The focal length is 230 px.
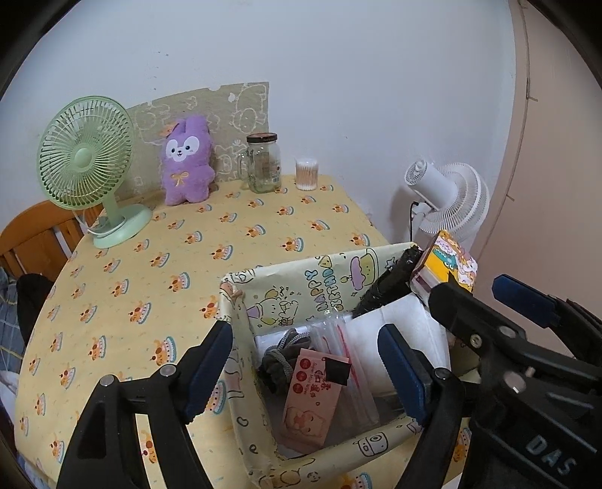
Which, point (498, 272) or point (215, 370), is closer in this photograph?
point (215, 370)

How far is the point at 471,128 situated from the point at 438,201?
448mm

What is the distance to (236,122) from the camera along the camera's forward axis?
507 millimetres

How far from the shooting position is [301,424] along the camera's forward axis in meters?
0.15

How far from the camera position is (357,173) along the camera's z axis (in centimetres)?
68.7

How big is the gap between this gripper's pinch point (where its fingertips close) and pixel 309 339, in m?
0.07

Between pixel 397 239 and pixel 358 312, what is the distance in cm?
77.8

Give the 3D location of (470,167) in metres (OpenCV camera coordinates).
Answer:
(0.520, -0.299, 0.540)

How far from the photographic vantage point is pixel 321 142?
1.966 feet

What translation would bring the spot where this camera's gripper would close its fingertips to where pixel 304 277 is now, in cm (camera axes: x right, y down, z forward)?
(0.1, -2.3, 6.7)

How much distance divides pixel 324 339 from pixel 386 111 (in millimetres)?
690

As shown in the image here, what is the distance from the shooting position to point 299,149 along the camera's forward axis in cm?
59.9

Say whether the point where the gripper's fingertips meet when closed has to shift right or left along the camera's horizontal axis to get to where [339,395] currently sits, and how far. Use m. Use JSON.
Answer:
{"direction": "right", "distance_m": 0.028}

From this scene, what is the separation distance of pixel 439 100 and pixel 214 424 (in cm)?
97.9

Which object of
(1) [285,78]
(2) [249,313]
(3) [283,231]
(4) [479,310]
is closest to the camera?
(4) [479,310]

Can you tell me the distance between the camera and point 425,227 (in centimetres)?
65.8

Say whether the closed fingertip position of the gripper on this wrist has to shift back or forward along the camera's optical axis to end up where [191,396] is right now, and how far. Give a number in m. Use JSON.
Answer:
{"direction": "back", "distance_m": 0.066}

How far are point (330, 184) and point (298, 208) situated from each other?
16.9 cm

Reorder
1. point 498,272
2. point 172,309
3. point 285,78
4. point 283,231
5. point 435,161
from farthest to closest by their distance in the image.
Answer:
point 498,272 → point 435,161 → point 285,78 → point 283,231 → point 172,309

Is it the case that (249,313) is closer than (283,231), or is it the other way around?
(249,313)

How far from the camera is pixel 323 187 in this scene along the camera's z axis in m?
0.57

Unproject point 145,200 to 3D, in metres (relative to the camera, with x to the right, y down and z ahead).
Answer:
(-0.442, -0.176, 0.523)

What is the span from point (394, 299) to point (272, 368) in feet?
0.41

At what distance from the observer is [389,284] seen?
7.68 inches

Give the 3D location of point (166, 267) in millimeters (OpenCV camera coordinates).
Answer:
(-224, 7, 332)

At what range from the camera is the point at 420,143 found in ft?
2.14

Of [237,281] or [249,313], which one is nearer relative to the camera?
[237,281]
